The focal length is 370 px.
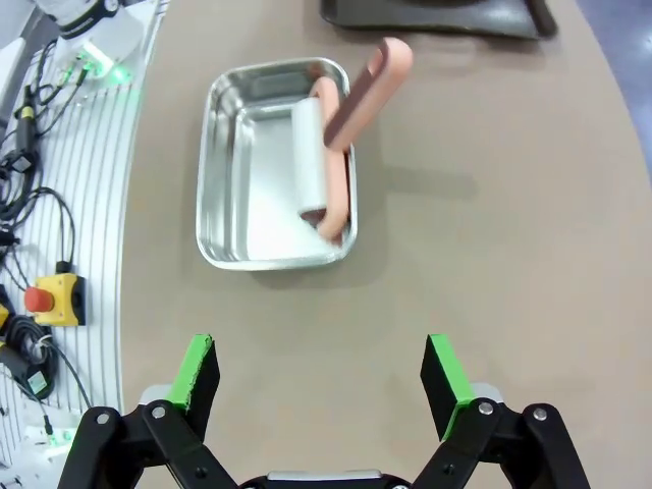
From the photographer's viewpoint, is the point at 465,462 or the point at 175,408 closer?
the point at 465,462

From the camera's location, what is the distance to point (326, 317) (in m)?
0.315

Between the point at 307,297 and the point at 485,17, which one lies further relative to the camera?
the point at 485,17

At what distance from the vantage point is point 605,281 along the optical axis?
0.955 feet

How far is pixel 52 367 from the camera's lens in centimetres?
47.3

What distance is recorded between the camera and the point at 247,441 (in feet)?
0.984

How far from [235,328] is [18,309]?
1.751 ft

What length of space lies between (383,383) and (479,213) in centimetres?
17.4

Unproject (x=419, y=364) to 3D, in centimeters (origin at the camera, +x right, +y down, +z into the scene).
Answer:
(7.8, 9.7, 29.9)

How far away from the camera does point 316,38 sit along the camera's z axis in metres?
0.374

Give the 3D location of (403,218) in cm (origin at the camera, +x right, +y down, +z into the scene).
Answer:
(6.8, -2.8, 32.5)

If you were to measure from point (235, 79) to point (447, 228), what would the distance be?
0.239 m

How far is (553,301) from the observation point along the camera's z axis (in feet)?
0.968

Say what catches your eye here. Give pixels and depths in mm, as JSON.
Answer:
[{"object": "yellow box", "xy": [60, 307], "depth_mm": 443}]

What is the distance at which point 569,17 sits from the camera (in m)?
0.352

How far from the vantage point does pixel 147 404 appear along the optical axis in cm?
9.1

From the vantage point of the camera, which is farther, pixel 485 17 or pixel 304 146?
pixel 485 17

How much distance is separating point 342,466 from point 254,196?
0.260 m
